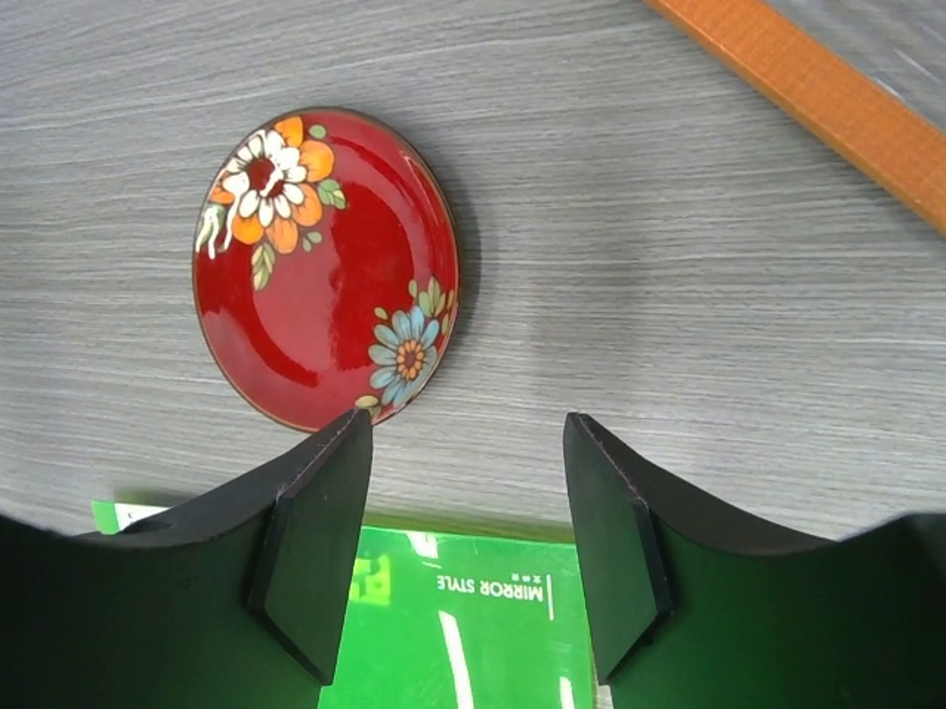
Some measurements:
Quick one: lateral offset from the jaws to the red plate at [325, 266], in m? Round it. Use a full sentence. The off-center distance of the red plate at [325, 266] from the gripper centerline is 0.07 meters to the left.
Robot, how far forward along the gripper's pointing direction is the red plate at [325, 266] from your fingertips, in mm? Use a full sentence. For the fingertips to be even with the red plate at [325, 266], the arm must advance 131 millimeters.
